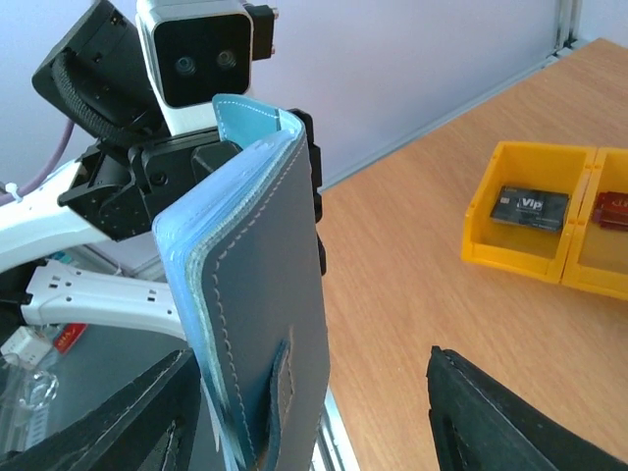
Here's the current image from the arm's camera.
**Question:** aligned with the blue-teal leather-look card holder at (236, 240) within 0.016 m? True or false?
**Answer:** false

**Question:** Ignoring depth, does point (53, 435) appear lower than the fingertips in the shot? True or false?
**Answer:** true

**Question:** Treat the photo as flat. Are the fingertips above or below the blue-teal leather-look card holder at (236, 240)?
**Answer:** below

